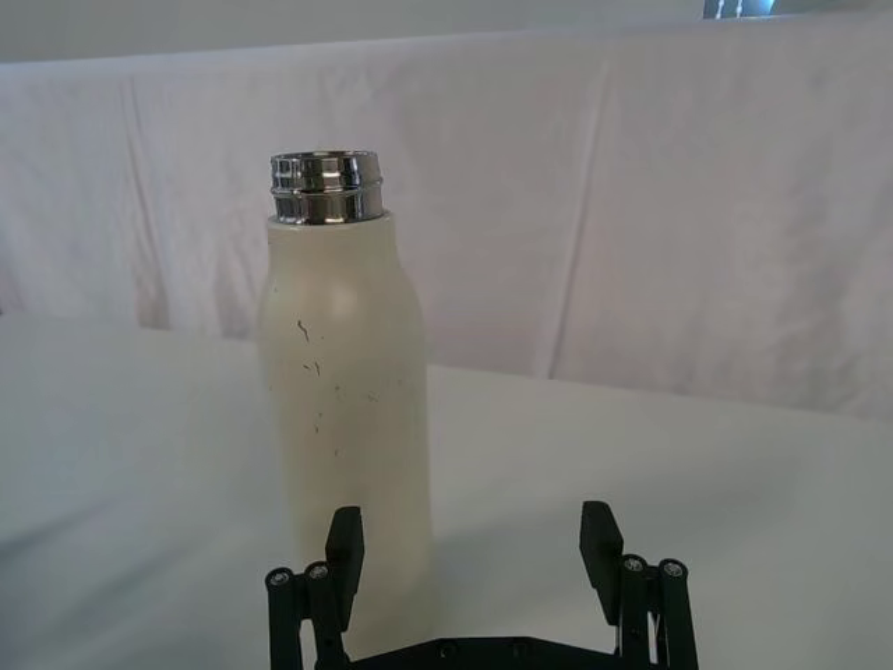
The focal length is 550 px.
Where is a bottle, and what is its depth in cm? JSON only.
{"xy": [339, 328], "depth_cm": 18.7}
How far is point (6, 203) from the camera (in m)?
0.749
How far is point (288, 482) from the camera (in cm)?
22.5
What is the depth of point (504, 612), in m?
0.284
